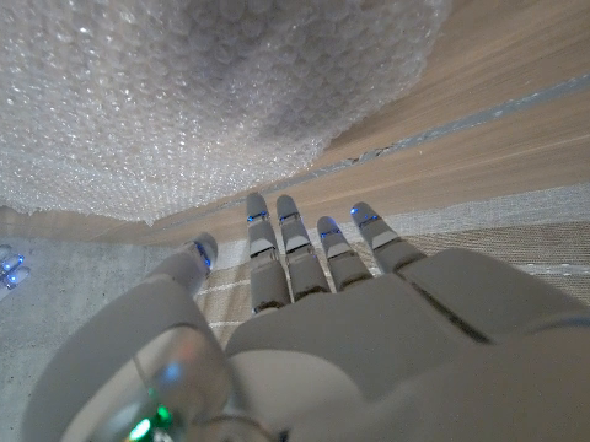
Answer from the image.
I want the depth gap: how far behind the spot at x=430, y=158 is the spot at x=422, y=248 (inches)? Just the number.
7.7

The spot at x=336, y=168 is how far from the camera (inches)? Just the number.
11.5

How far away does the spot at x=223, y=49 sit from the point where this was shot (inches)? Just the number.
5.2

